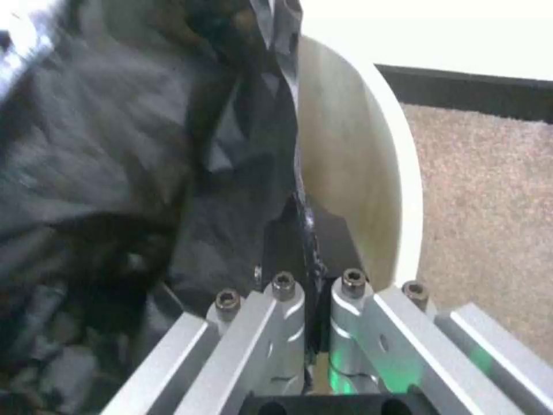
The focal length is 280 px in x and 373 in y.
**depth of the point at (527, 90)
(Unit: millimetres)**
432 millimetres

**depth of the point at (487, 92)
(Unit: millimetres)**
456 millimetres

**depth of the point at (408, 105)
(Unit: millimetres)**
509 millimetres

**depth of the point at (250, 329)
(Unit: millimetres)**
75 millimetres

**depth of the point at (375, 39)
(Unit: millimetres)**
480 millimetres

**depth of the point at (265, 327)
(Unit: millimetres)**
77 millimetres

